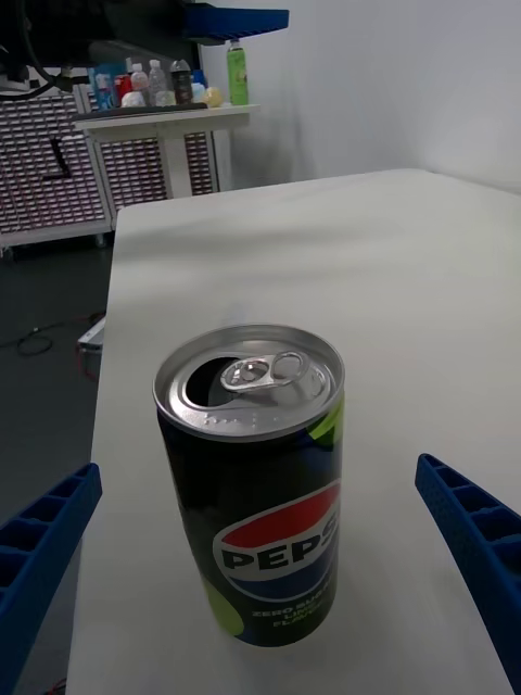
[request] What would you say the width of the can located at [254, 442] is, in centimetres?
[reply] Approximately 4.7 centimetres
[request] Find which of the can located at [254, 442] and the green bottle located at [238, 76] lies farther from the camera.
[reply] The green bottle
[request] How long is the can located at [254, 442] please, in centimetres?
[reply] Approximately 11.0 centimetres
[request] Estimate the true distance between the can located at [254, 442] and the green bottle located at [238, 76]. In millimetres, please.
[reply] Approximately 1634 millimetres
